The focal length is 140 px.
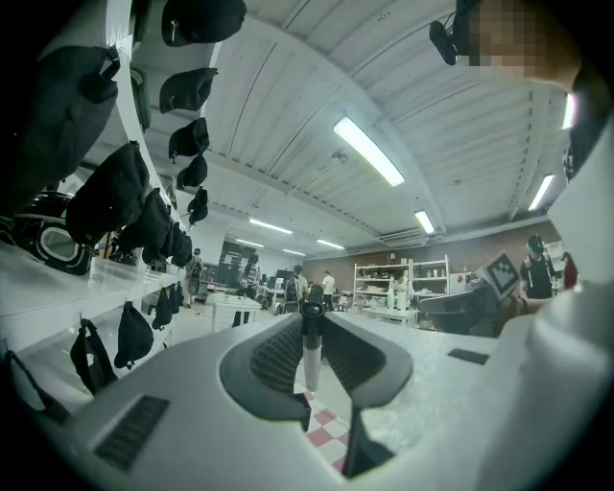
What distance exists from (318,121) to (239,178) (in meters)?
1.86

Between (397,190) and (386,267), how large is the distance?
8.805 feet

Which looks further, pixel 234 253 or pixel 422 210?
pixel 234 253

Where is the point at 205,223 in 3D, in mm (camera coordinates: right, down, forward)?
(-3237, -603, 3969)

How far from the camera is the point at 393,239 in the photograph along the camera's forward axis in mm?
4178

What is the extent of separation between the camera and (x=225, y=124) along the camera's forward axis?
1.40 m

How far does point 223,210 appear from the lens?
12.015 feet

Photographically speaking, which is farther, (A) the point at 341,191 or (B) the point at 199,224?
(B) the point at 199,224

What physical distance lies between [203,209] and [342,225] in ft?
11.68

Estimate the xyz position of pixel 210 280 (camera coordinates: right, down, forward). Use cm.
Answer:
(-311.0, 118.7, 399.5)

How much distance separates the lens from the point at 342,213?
342.9 centimetres

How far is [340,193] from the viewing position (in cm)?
272.1

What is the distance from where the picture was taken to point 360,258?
5168mm

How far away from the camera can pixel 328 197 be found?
2.89 m

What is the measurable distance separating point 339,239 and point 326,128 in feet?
12.79

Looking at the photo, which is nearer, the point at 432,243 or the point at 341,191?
the point at 341,191

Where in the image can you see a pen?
(308, 357)

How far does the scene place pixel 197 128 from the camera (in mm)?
425
